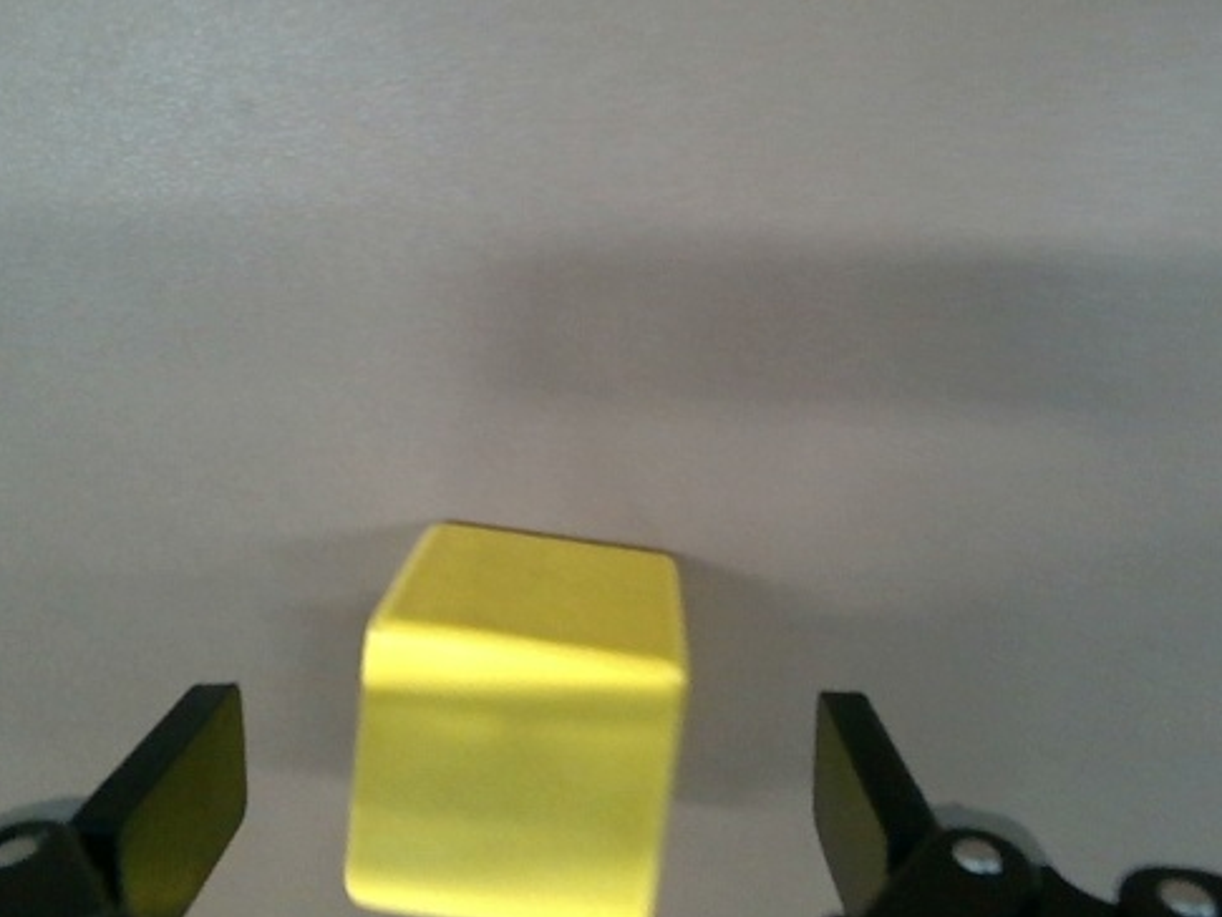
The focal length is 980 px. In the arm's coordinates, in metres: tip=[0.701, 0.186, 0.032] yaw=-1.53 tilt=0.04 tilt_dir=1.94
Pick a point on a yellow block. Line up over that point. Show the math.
Yellow block: at (525, 769)
Spot straight below the gripper: (539, 716)
Gap right in the image ≈ -0.001 m
Gap up in the image ≈ -0.001 m
Image right, in the arm's axes = (cos(yaw), sin(yaw)) = (cos(-1.53), sin(-1.53)) = (0.041, -0.999)
Image up, in the arm's axes = (-sin(yaw), cos(yaw)) = (0.999, 0.041)
Move = gap right * image right + gap up * image up = -0.001 * (0.041, -0.999) + (-0.001) * (0.999, 0.041) = (-0.001, 0.001) m
Target = tip + move = (0.701, 0.186) + (-0.001, 0.001) = (0.700, 0.187) m
Length of the move = sqrt((-0.001)^2 + 0.001^2) = 0.001 m
Already lined up (within 0.02 m)? 0.001 < 0.02, so yes
